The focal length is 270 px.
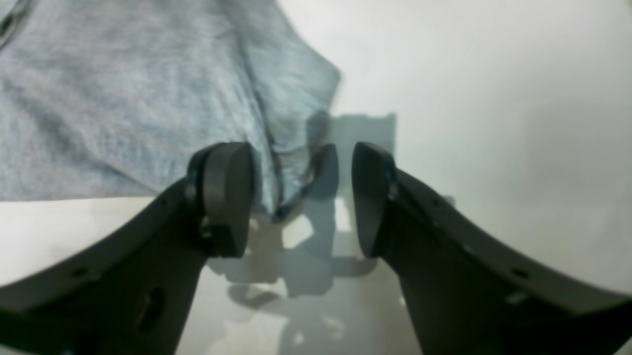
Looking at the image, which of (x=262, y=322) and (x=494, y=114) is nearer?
(x=494, y=114)

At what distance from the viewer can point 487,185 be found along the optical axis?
5.50 inches

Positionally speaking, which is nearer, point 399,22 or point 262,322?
point 399,22

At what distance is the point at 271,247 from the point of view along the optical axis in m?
0.16

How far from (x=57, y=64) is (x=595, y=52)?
25.3 centimetres

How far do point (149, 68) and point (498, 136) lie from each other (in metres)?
0.17

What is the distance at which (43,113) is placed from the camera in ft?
0.46

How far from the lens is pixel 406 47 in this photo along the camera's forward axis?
12.1cm

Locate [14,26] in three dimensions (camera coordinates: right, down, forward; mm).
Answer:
(-147, -74, 128)

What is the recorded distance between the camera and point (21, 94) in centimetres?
13.6

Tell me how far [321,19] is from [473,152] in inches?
3.79

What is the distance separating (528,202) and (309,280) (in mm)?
129

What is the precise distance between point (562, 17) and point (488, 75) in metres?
0.04

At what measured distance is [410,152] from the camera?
137mm

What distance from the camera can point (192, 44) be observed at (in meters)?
0.13

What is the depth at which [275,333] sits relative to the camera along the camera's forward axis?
182 mm

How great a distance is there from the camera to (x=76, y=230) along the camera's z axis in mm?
163

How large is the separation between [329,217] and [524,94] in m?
0.11

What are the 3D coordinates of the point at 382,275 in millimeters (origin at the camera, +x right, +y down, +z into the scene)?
(40, 59, 163)

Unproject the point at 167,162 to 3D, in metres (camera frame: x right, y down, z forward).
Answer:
(-0.072, -0.007, 0.130)
